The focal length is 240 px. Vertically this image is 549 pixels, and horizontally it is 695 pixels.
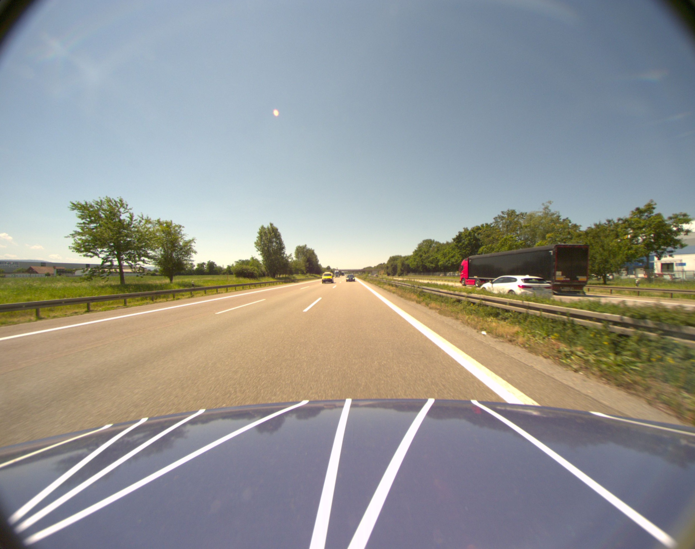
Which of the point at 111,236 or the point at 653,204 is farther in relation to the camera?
the point at 653,204

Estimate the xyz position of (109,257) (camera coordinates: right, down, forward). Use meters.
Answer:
(-18.68, -1.53, 19.05)

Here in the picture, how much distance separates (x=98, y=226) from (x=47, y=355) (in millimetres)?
21360

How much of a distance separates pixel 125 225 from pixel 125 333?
1760 cm

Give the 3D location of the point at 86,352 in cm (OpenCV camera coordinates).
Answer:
(-620, 177, 577)

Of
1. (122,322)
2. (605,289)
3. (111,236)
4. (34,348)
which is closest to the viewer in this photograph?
(34,348)

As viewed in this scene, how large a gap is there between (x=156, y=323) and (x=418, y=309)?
10586 millimetres

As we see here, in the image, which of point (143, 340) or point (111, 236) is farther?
point (111, 236)

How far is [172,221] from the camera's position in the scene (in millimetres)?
27115

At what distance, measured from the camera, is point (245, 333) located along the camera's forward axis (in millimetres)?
7296

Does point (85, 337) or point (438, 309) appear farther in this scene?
point (438, 309)

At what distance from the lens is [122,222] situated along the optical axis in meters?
20.0

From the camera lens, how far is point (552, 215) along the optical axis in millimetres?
50594

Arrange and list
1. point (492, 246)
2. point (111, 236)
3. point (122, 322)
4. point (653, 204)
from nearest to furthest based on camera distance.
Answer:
point (122, 322) → point (111, 236) → point (653, 204) → point (492, 246)

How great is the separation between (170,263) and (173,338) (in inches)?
925

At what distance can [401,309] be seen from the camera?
35.2 ft

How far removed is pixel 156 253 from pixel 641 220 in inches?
2309

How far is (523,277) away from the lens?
22179mm

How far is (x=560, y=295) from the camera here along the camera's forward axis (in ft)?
32.4

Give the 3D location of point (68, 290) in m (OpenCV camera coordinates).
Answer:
(-17.39, 0.83, 15.12)

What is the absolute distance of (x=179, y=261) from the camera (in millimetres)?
26975

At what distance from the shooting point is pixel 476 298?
837 cm

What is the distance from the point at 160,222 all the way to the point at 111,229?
7.13 metres
